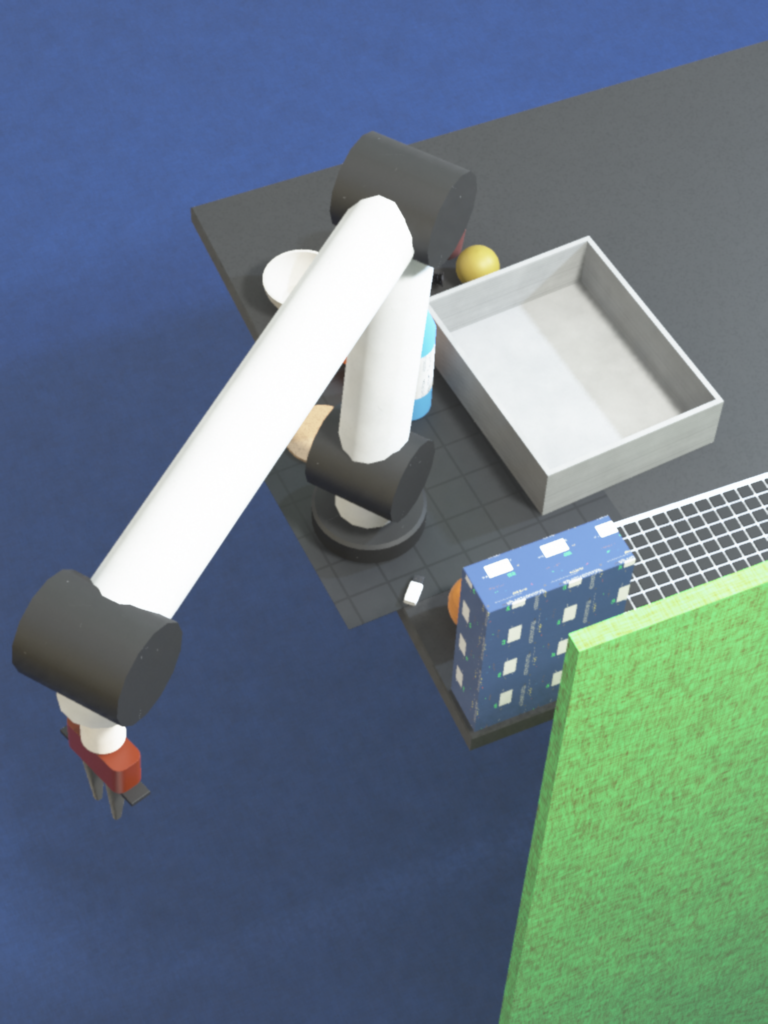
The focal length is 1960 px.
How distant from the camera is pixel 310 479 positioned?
225.3 cm

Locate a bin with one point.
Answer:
(570, 374)

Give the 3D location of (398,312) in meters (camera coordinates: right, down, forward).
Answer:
(0.015, -0.208, 2.044)

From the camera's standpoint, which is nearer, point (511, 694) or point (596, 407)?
point (511, 694)

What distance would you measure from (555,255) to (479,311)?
120mm

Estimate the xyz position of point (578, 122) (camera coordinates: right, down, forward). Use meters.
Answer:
(0.273, -0.547, 2.761)

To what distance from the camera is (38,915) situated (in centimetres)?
302.7

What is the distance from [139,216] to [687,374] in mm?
1787

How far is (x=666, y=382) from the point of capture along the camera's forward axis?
246.5 cm

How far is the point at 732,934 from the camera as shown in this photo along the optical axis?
248.7 cm

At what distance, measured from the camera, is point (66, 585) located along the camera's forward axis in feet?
5.718

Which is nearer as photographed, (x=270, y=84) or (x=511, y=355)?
(x=511, y=355)

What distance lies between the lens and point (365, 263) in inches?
75.16

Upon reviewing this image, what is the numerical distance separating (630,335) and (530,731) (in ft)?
3.087

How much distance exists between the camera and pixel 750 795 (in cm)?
214.2

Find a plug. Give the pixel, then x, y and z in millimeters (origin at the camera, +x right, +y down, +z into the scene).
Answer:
[414,590], at (35, 91, 2276)

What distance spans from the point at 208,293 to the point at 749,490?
168.1cm

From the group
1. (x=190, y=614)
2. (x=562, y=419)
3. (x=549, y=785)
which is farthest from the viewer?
(x=190, y=614)

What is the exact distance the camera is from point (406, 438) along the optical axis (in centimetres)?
220.6
